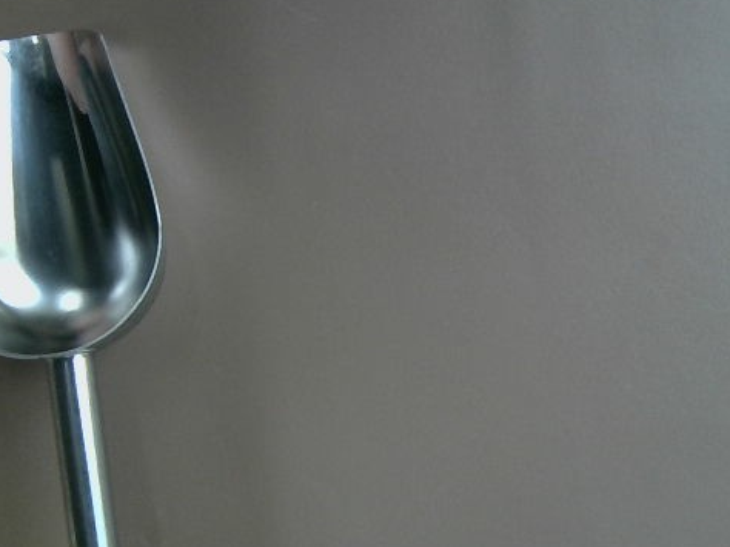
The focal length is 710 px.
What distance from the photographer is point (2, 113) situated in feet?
1.070

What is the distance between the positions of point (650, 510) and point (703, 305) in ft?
0.340

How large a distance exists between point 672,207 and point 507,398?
0.120 metres

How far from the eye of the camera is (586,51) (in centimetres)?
32.8

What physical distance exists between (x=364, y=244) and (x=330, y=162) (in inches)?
1.61

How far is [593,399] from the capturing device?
335 mm

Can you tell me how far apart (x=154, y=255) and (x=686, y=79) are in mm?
253

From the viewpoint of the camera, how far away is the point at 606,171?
12.99 inches

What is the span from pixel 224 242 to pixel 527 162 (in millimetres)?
147

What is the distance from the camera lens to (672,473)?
0.335 m

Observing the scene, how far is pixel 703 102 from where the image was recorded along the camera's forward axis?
1.071 ft

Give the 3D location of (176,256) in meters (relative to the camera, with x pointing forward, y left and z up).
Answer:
(0.341, 0.088, 0.008)

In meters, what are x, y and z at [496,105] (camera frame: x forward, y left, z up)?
(0.331, -0.061, 0.078)

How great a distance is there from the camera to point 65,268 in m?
0.323

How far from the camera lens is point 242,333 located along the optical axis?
13.43 inches

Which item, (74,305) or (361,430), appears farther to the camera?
(361,430)

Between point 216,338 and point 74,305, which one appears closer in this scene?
point 74,305

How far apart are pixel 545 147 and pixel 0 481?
0.305 metres

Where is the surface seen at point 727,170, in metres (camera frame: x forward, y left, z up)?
(0.327, -0.171, 0.049)

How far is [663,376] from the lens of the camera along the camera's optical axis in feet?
1.092
